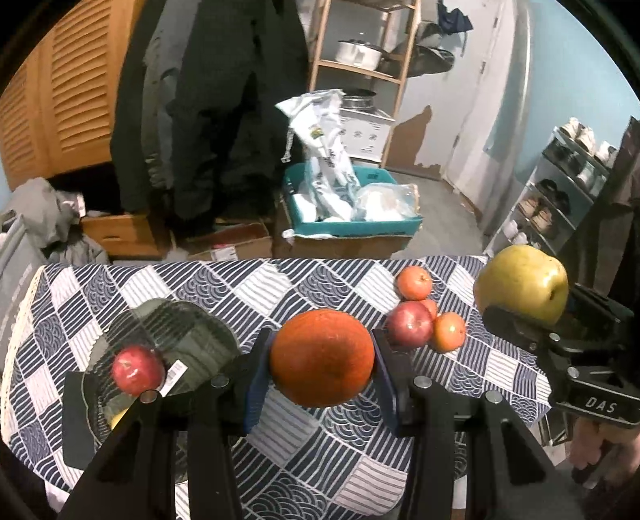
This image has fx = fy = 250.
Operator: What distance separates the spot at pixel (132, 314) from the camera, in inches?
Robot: 11.9 in.
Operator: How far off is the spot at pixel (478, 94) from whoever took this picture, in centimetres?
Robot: 125.0 cm.
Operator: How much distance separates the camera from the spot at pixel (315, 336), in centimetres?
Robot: 9.1 cm.
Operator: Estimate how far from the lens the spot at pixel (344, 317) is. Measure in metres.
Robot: 0.101 m.
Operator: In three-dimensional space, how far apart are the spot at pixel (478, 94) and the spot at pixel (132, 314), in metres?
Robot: 2.181 m.
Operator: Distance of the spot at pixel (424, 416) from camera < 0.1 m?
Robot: Yes.
